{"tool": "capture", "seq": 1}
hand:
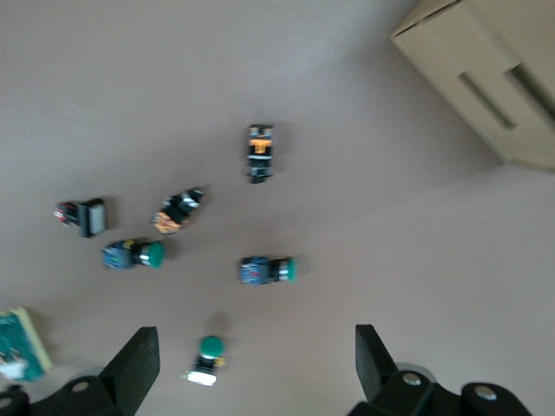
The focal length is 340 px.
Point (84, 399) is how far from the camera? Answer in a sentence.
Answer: I'd estimate 9.7cm.
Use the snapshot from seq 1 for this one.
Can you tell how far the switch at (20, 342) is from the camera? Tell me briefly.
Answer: 52.4cm from the camera.
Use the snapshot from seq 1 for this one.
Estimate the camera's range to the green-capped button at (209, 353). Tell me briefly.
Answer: About 52.6cm from the camera.
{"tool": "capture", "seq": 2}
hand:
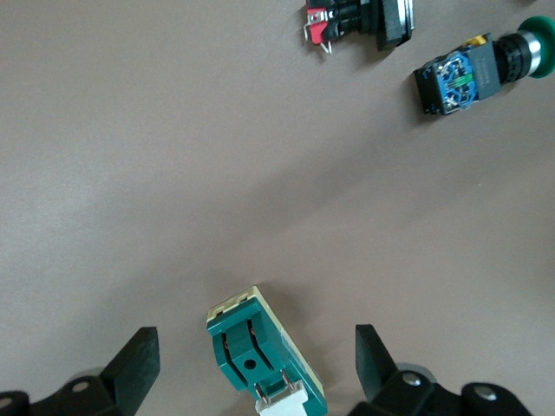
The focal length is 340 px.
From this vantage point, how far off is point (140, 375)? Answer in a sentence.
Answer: That's 12.9cm.
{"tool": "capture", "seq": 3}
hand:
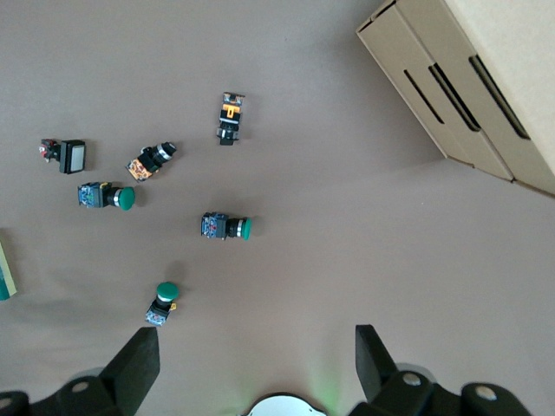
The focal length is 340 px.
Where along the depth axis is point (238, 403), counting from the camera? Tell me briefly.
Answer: Roughly 69.9cm.
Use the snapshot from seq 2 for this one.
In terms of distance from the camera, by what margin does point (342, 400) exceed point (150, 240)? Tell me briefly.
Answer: 5.5cm more distance.
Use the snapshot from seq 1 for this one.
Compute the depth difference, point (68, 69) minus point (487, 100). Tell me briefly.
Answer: Something like 6.9cm.
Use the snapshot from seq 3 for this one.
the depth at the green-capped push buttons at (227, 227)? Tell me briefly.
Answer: Around 55.1cm.
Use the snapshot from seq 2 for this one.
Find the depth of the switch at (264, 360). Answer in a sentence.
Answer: The depth is 23.5cm.
